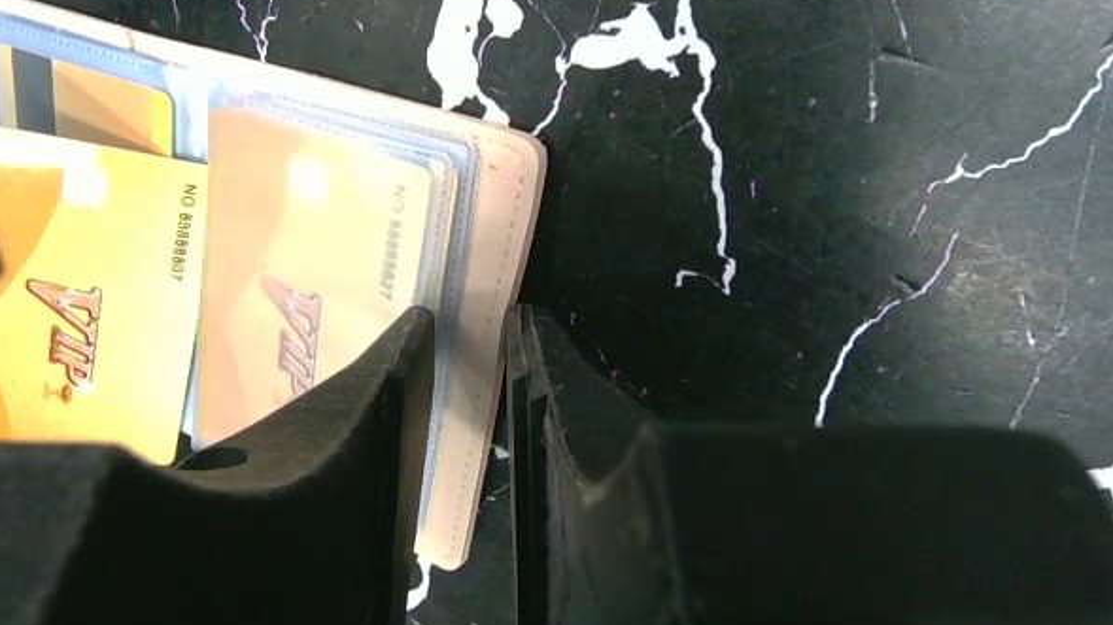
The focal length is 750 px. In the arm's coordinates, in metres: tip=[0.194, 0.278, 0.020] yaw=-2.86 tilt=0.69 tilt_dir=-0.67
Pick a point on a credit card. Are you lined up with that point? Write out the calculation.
Credit card: pixel (318, 218)
Going straight down, the gripper lands at: (471, 319)
Gap right in the picture ~ -0.035 m
Gap up in the picture ~ 0.016 m
Picture right, in the arm's axes = (cos(yaw), sin(yaw)) = (cos(-2.86), sin(-2.86)) = (-0.961, -0.278)
Picture up, in the arm's axes = (-sin(yaw), cos(yaw)) = (0.278, -0.961)
Move = gap right * picture right + gap up * picture up = -0.035 * (-0.961, -0.278) + 0.016 * (0.278, -0.961) = (0.038, -0.006) m
Target = tip + move = (0.194, 0.278) + (0.038, -0.006) = (0.232, 0.272) m
Length of the move = sqrt(0.038**2 + (-0.006)**2) = 0.038 m
Lined up (within 0.02 m)? 0.038 >= 0.02, so no
